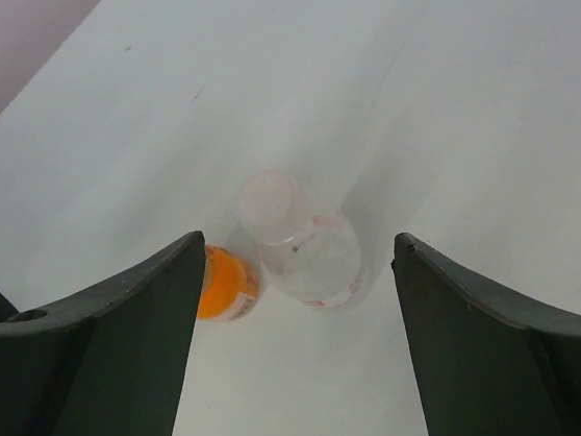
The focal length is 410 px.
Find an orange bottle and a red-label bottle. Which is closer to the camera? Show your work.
Orange bottle: pixel (223, 284), depth ~ 32.4 cm
Red-label bottle: pixel (316, 255), depth ~ 23.6 cm
Comparison: 23.6 < 32.4
Closer to the camera: red-label bottle
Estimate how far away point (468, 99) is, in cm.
43.3
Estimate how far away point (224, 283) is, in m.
0.324
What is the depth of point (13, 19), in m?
0.554
